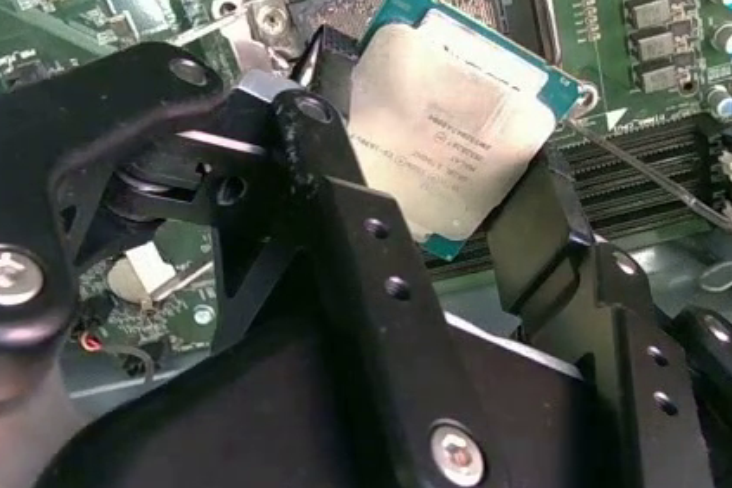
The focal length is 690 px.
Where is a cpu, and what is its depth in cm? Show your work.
Position in the image: (450, 137)
Edges: (354, 76), (520, 175)
Size in pixels = √((520 - 354)² + (175 - 76)²) = 193 px
Real size ≈ 4.3 cm
Distance from the camera = focal length · real size / size in pixels = 690 · 4.3 / 193 = 15.4 cm
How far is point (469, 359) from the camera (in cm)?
8.7
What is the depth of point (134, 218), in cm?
10.3
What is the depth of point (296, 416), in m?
0.07
